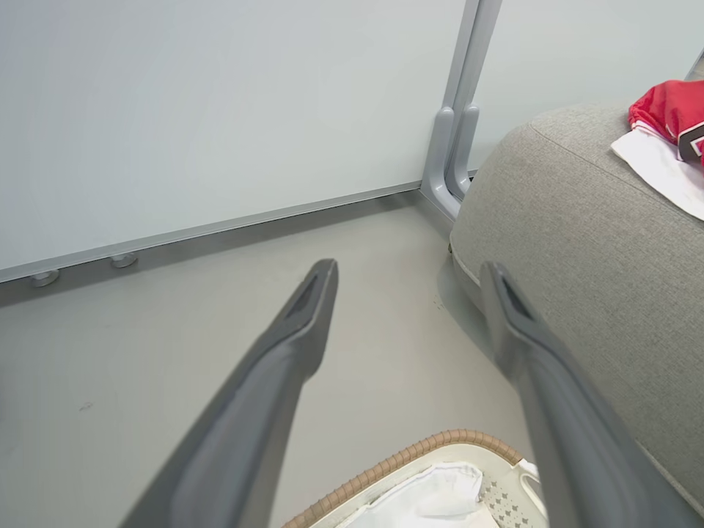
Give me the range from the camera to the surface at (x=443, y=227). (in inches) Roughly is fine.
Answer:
28 in
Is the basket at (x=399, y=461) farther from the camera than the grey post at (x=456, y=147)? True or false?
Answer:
False
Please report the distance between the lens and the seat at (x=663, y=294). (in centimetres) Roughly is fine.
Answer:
28 cm
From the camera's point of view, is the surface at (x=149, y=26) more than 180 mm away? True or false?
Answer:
True
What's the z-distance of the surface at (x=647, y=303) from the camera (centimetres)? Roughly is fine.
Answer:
29 cm
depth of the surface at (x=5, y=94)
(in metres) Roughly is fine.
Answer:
0.36 m
